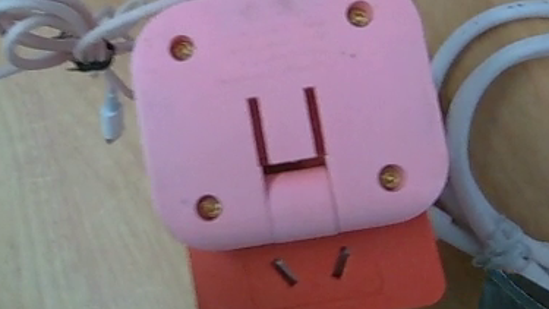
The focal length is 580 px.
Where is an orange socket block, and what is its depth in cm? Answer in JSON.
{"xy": [378, 270], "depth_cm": 13.4}
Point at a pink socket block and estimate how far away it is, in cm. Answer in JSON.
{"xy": [294, 101], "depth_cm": 12.4}
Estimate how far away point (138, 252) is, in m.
0.231
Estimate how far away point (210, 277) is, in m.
0.137
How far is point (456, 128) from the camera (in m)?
0.212
